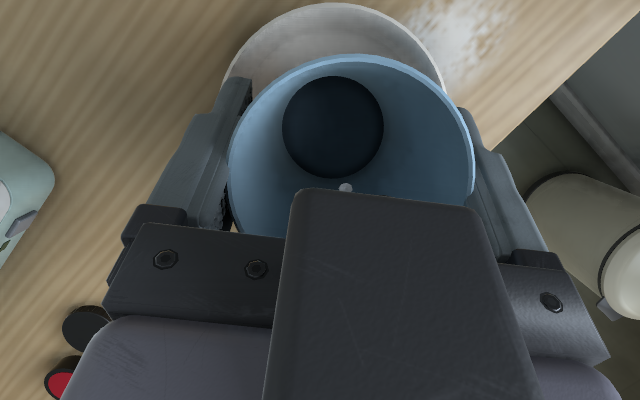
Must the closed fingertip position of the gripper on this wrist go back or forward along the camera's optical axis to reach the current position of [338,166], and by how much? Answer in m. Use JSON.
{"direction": "forward", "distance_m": 0.068}

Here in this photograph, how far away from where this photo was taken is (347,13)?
0.180 m

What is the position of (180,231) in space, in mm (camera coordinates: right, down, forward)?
(-29, 7, 74)

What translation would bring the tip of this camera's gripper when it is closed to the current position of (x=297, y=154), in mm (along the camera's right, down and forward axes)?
(-25, 6, 65)

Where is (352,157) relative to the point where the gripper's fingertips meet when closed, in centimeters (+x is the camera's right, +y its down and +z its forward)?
(0.9, 0.8, 6.6)

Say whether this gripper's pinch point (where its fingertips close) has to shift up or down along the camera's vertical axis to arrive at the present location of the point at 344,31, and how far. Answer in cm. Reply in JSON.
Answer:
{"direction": "up", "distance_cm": 6.2}

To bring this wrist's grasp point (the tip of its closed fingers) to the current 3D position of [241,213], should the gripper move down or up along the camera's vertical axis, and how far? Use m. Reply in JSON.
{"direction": "down", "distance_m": 0.039}

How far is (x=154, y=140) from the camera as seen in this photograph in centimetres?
25.0

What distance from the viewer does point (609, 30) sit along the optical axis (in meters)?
0.228

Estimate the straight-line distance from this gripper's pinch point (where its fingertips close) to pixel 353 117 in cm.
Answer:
6.0

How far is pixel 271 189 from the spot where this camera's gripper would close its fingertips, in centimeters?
4.5

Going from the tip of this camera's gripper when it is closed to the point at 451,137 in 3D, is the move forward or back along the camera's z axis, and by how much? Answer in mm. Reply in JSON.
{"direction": "back", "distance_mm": 39}

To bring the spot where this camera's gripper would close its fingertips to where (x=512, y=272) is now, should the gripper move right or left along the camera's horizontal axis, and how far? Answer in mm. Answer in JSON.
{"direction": "right", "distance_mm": 31}

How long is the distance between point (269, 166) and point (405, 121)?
0.221 feet

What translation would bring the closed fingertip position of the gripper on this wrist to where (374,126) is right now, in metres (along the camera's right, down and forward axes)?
(0.022, -0.010, 0.060)

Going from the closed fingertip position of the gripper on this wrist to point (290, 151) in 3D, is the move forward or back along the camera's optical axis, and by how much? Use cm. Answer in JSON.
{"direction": "forward", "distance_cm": 6.4}

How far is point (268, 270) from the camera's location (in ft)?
0.230

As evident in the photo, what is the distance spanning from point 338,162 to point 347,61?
0.410 feet

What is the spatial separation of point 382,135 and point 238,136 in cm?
13.0

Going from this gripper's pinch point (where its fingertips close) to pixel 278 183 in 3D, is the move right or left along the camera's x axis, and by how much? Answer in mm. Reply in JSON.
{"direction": "left", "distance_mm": 31}
